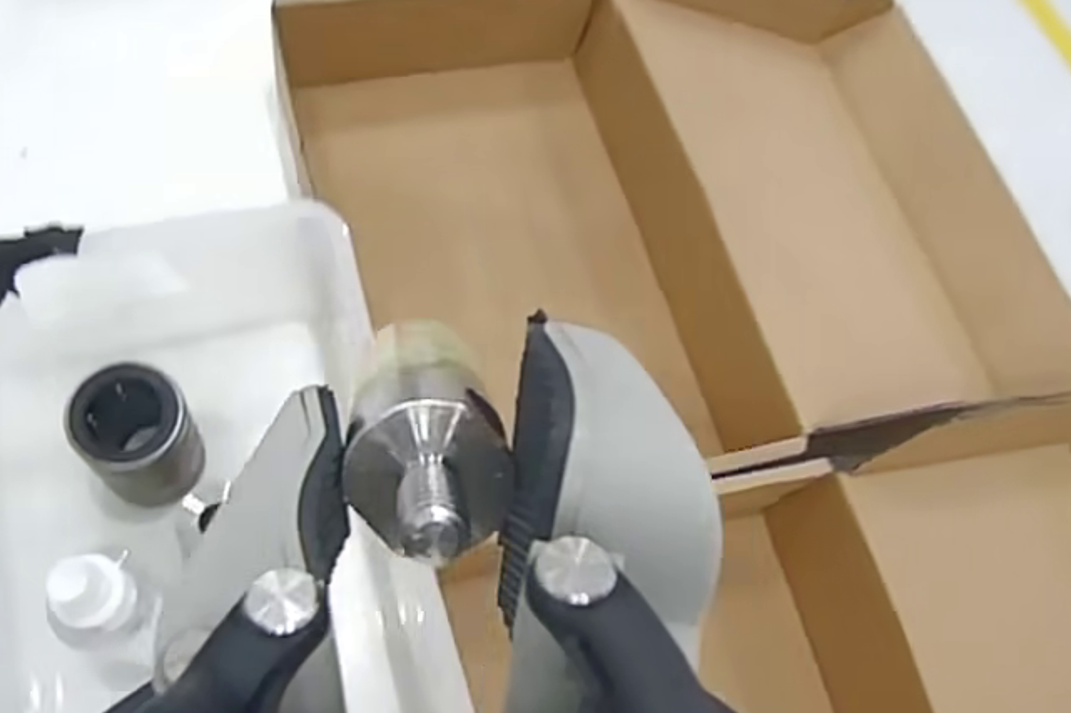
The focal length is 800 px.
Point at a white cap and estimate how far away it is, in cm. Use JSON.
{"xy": [87, 586], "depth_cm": 26.4}
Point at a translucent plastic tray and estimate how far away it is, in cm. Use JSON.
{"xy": [251, 304], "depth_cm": 43.4}
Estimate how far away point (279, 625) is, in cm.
8.6
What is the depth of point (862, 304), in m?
0.47
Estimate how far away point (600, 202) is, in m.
0.51
